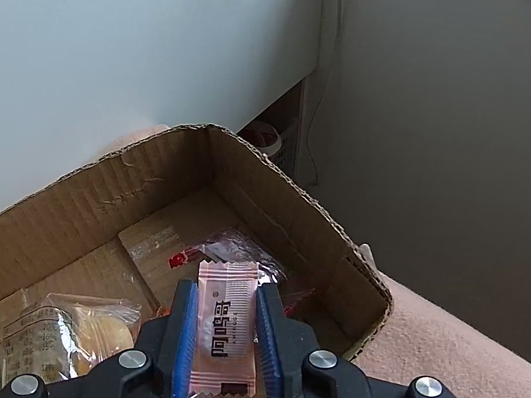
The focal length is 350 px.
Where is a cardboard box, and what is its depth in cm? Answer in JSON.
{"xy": [100, 232], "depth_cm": 23.1}
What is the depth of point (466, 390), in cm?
15.1
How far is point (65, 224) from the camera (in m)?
0.211
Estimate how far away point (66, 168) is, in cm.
30.1
